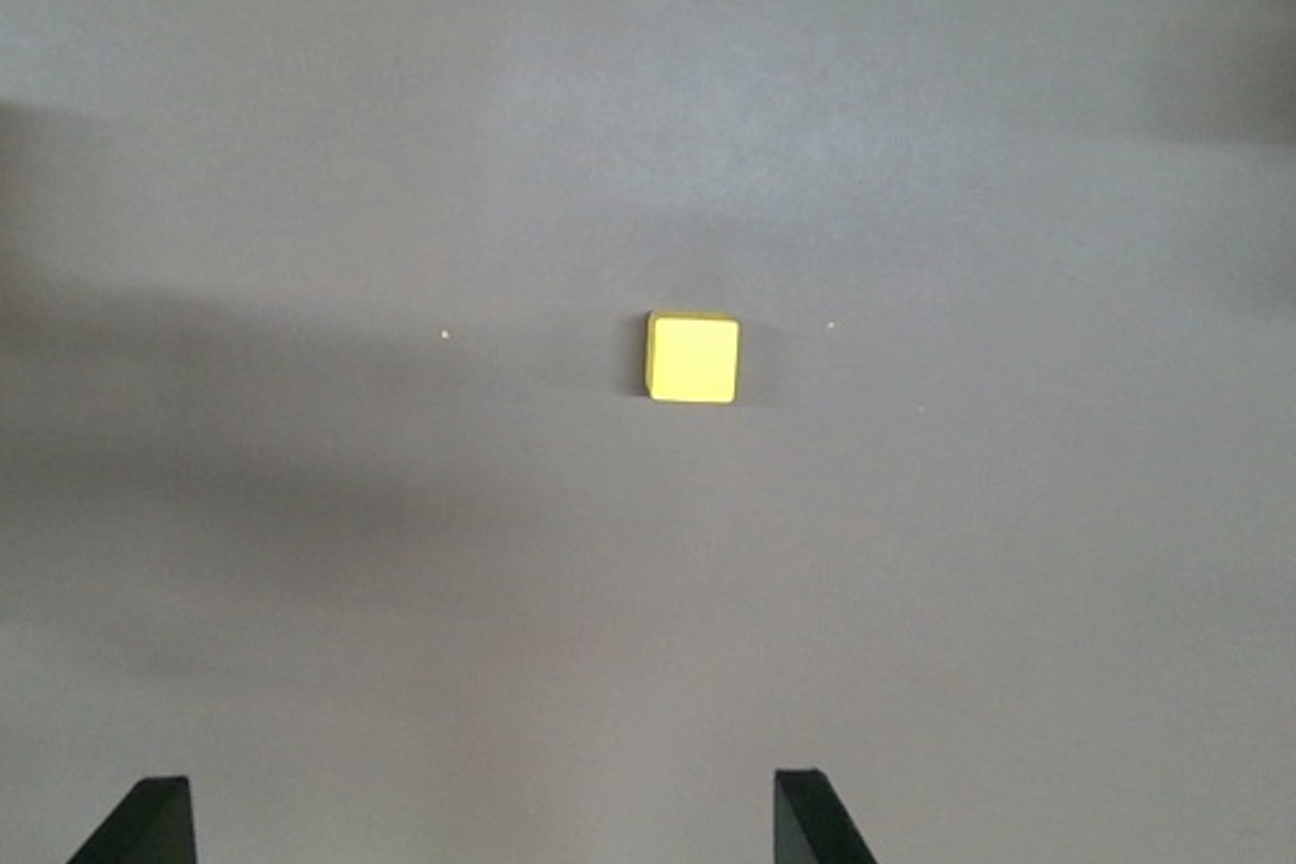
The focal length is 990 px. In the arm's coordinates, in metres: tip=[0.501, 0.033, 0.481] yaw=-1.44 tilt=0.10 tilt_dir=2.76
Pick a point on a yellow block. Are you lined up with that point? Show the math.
Yellow block: pixel (692, 346)
Where the gripper would land: (563, 373)
Offset right in the picture ≈ 0.077 m
Offset up in the picture ≈ 0.023 m
Picture right, in the arm's axes = (cos(yaw), sin(yaw)) = (cos(-1.44), sin(-1.44)) = (0.130, -0.991)
Picture up, in the arm's axes = (-sin(yaw), cos(yaw)) = (0.991, 0.130)
Move = offset right × picture right + offset up × picture up = 0.077 × (0.130, -0.991) + 0.023 × (0.991, 0.130) = (0.033, -0.073) m
New position = tip + move = (0.501, 0.033) + (0.033, -0.073) = (0.534, -0.040) m
Length of the move = √(0.033² + (-0.073)²) = 0.080 m
Lined up (within 0.02 m)? 0.080 ≥ 0.02, so no
